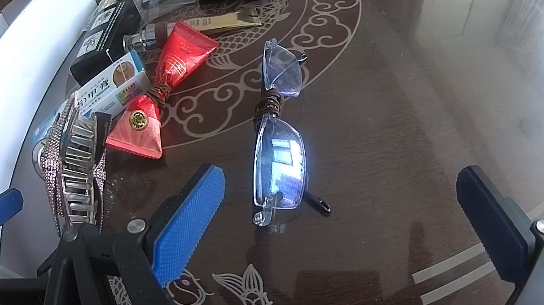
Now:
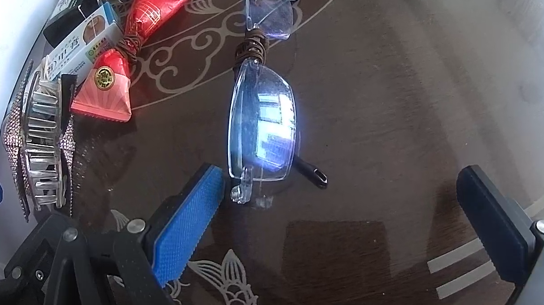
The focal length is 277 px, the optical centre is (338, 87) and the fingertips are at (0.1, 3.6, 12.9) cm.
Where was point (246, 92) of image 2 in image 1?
[264, 139]
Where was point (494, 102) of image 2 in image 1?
[492, 137]
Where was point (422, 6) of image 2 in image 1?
[420, 53]
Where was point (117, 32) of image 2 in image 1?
[146, 79]
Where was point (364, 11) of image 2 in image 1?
[361, 70]
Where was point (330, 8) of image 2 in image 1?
[332, 68]
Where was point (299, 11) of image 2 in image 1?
[306, 70]
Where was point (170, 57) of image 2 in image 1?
[195, 106]
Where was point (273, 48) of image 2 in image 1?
[285, 103]
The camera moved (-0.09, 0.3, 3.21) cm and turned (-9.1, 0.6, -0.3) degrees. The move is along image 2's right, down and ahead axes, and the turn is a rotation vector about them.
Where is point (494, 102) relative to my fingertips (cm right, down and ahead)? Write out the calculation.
Match in image 1: (492, 137)
Lens distortion: too large to triangulate
Depth ≈ 13.5 cm
Right of the camera ≈ 8.6 cm
Down from the camera ≈ 0.8 cm
Offset = (right, down, depth) - fingertips = (8.6, 0.8, 13.5) - (0.1, 3.6, 12.9) = (8.5, -2.8, 0.6) cm
Is that point where the fingertips would close? no
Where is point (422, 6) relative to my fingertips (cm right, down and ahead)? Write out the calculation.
Match in image 1: (420, 53)
Lens distortion: too large to triangulate
Depth ≈ 17.4 cm
Right of the camera ≈ 5.6 cm
Down from the camera ≈ -5.4 cm
Offset = (right, down, depth) - fingertips = (5.6, -5.4, 17.4) - (0.1, 3.6, 12.9) = (5.5, -9.0, 4.5) cm
Is that point where the fingertips would close? no
